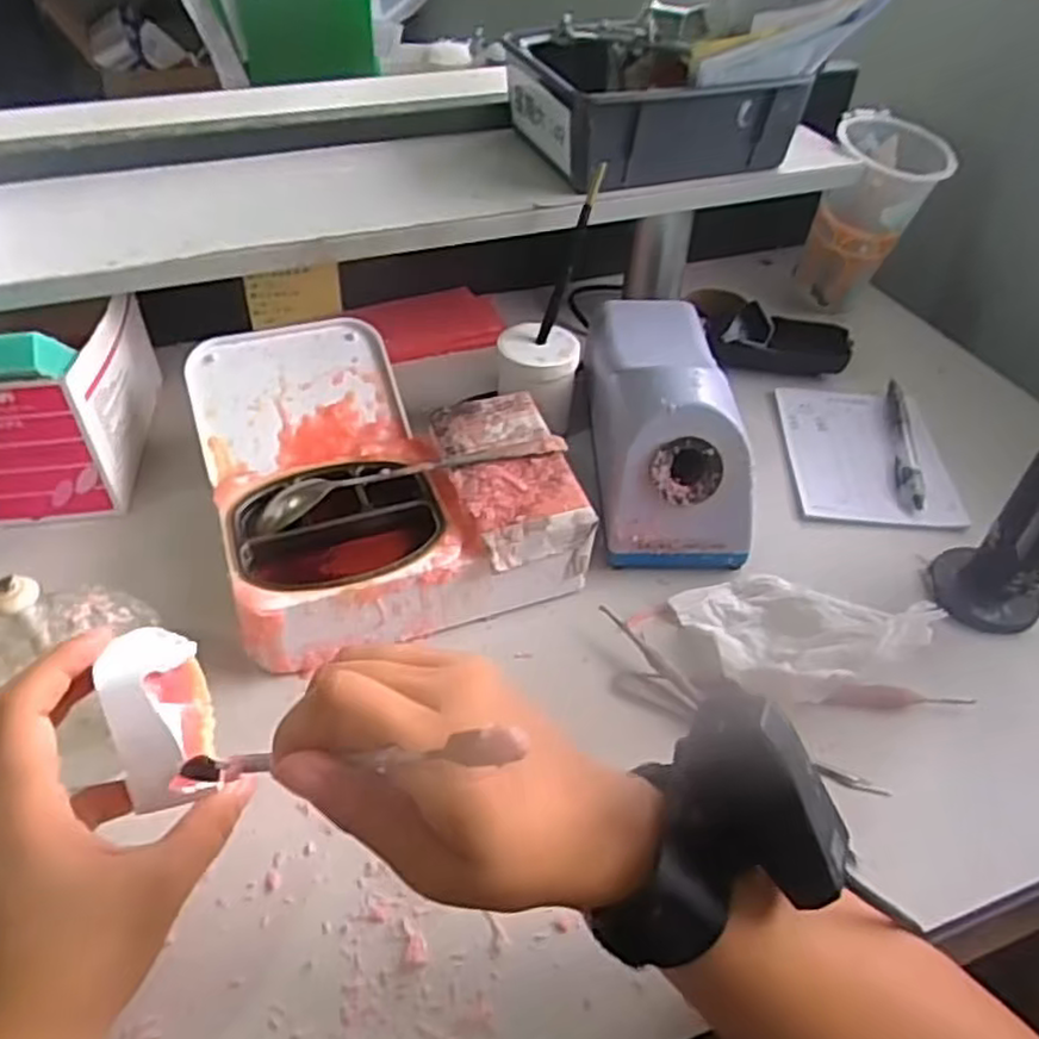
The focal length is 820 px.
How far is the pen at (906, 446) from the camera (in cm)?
58.9
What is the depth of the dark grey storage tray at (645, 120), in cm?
59.0
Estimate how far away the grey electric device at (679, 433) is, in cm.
54.1
